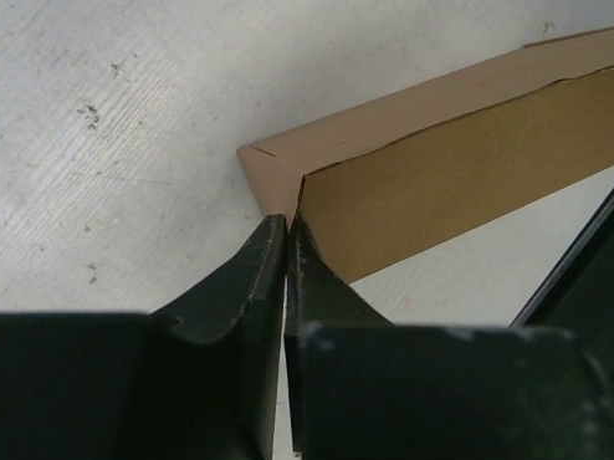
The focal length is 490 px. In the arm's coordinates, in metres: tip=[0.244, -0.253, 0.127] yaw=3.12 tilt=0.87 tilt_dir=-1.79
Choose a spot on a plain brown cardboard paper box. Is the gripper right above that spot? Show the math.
Plain brown cardboard paper box: pixel (389, 175)
Where the gripper would land: (247, 197)
Error right in the image ≈ 0.043 m
Error up in the image ≈ 0.015 m
Image right, in the arm's axes = (cos(yaw), sin(yaw)) = (cos(3.12), sin(3.12)) = (-1.000, 0.022)
Image up, in the arm's axes = (-sin(yaw), cos(yaw)) = (-0.022, -1.000)
Move = error right * image right + error up * image up = 0.043 * (-1.000, 0.022) + 0.015 * (-0.022, -1.000) = (-0.043, -0.014) m
New position = tip + move = (0.244, -0.253) + (-0.043, -0.014) = (0.201, -0.267) m
Distance to move = sqrt((-0.043)^2 + (-0.014)^2) = 0.045 m
Lined up (within 0.02 m)? 0.045 >= 0.02, so no
